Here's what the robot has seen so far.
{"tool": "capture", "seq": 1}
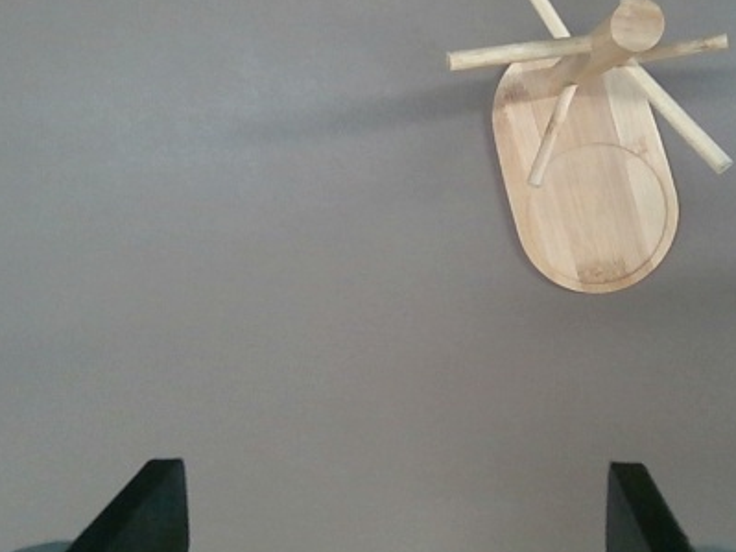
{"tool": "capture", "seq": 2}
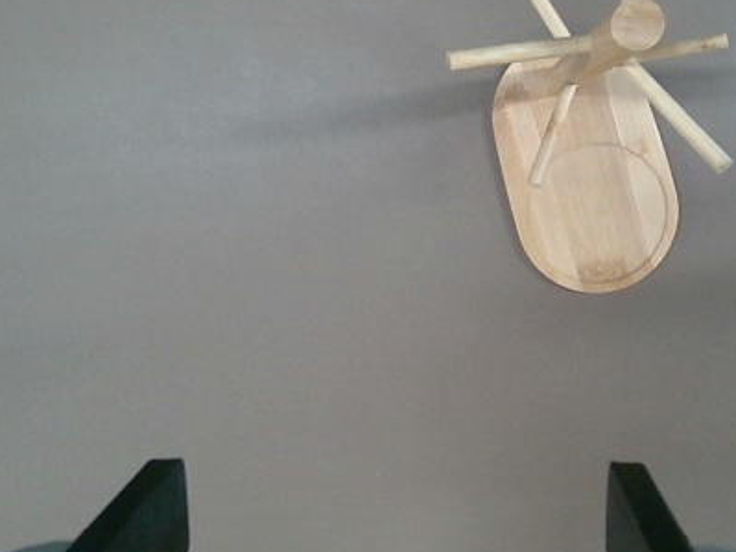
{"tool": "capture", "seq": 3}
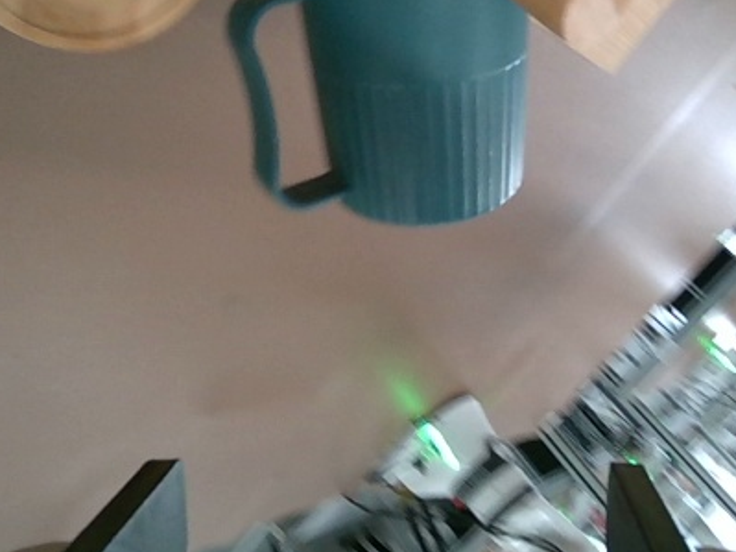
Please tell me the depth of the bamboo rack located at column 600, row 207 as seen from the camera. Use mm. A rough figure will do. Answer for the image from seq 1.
592 millimetres.
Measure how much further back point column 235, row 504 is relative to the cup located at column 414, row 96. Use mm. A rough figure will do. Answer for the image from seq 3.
818 millimetres.
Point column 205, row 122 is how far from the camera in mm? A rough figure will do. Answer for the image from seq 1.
637 millimetres.
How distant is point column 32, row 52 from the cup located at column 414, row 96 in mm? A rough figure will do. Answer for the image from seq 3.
284 millimetres.
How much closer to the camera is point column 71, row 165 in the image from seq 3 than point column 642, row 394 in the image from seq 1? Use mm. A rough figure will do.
144 millimetres.
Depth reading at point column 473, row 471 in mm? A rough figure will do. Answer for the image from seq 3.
1320 millimetres.
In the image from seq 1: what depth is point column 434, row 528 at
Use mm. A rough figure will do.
675 millimetres.
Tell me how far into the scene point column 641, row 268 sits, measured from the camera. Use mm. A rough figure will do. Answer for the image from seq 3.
1412 millimetres.
